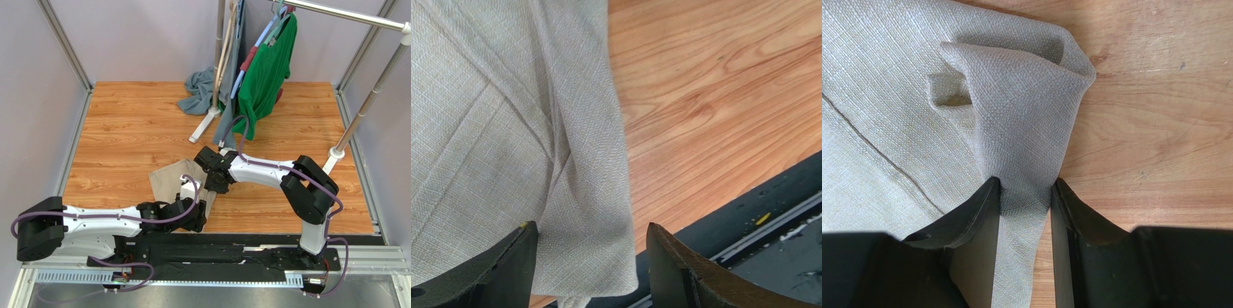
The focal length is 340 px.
(1) Tell me the distance between the camera and the black strip @ column 739, row 226.
Solution: 226 millimeters
(2) Should the hand be moved left or right to match up with the black strip @ column 739, row 226?
Solution: Right
